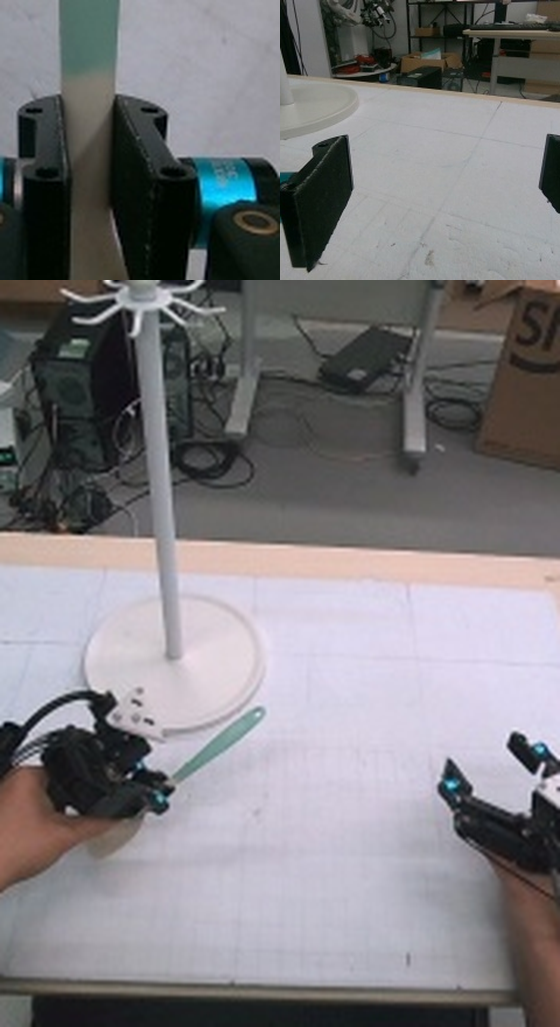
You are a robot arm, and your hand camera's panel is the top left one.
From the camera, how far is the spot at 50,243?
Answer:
0.078 meters
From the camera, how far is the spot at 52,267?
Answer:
0.080 meters
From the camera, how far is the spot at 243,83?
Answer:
0.181 meters
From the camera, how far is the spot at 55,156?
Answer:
0.081 meters
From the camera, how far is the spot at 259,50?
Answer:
0.185 meters
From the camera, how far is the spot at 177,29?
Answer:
0.181 meters
